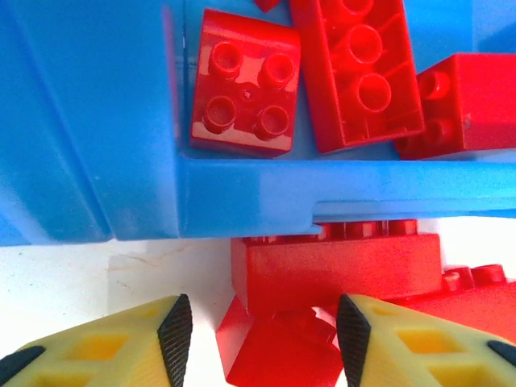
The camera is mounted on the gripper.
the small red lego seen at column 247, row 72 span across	3.1cm
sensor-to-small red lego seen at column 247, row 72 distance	9.7cm
